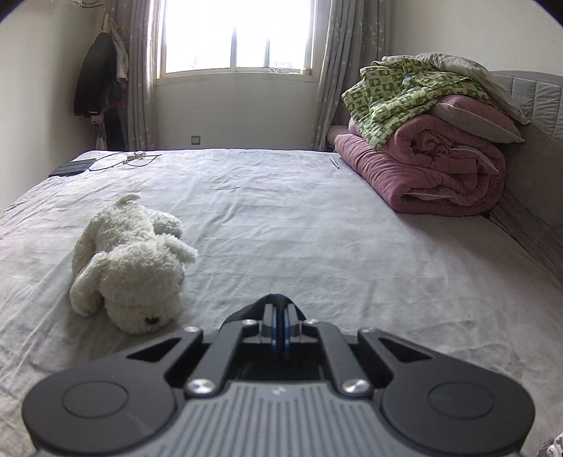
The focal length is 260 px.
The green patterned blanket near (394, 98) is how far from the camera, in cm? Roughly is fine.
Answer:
73 cm
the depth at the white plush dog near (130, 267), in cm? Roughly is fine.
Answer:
29 cm
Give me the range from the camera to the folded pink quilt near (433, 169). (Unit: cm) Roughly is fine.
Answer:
68 cm
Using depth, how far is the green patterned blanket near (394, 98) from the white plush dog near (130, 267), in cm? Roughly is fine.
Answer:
90 cm
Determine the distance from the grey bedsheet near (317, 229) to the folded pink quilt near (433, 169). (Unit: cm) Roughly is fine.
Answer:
44 cm
